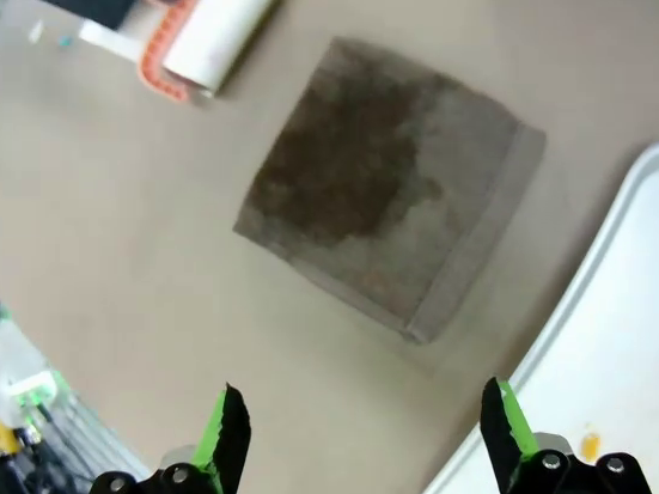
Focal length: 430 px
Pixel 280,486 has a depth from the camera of 321 mm.
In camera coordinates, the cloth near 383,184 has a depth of 280 mm.
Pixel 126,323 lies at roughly 362 mm from the camera.
